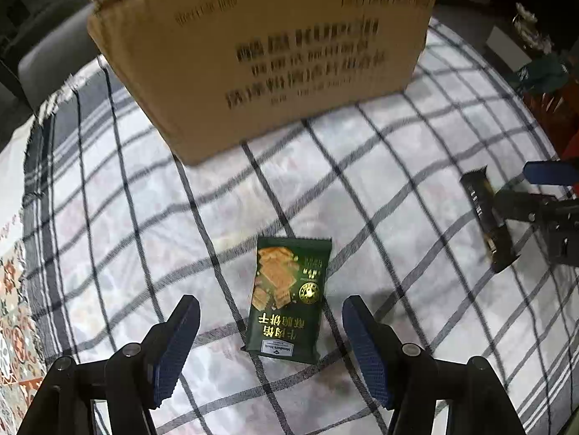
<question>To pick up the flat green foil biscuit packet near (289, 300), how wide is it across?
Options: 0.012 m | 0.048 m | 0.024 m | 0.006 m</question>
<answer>0.048 m</answer>
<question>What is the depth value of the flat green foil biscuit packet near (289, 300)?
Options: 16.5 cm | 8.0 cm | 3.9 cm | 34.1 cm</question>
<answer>16.5 cm</answer>
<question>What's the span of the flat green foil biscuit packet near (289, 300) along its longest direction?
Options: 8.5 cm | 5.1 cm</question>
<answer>8.5 cm</answer>
